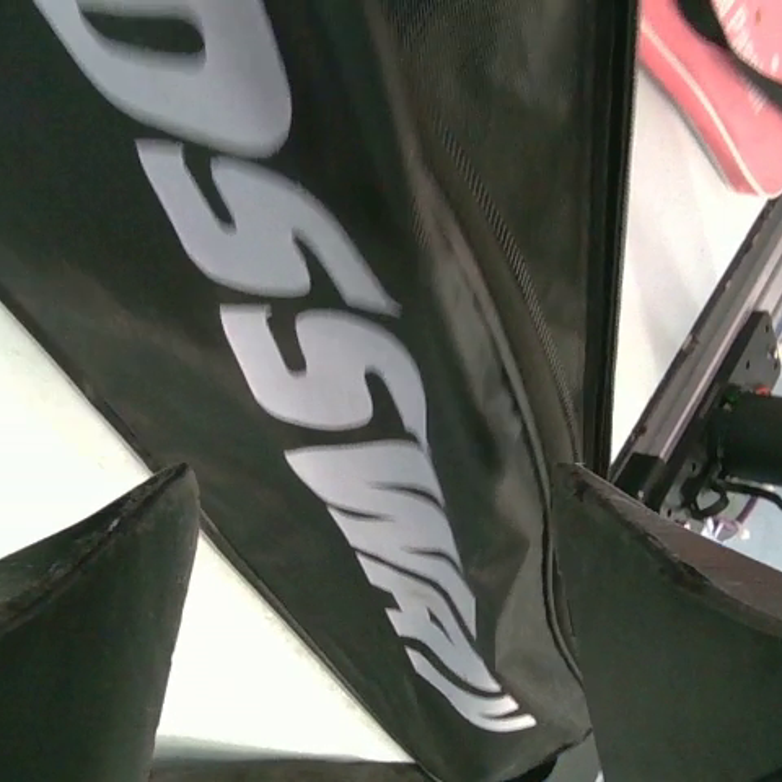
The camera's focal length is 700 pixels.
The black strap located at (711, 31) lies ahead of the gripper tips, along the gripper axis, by 296 mm.
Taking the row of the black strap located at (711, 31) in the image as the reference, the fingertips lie below it.
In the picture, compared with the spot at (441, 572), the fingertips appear higher.
